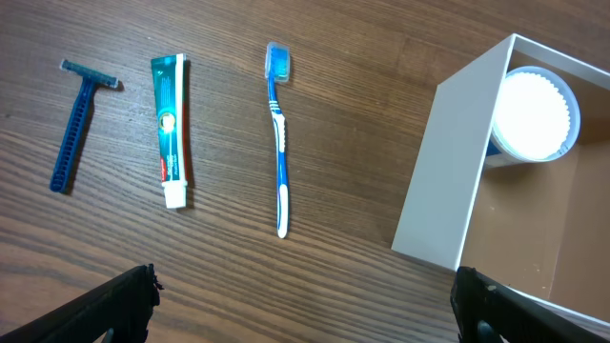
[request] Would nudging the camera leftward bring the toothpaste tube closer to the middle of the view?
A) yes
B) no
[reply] A
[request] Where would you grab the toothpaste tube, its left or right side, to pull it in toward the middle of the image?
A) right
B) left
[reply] A
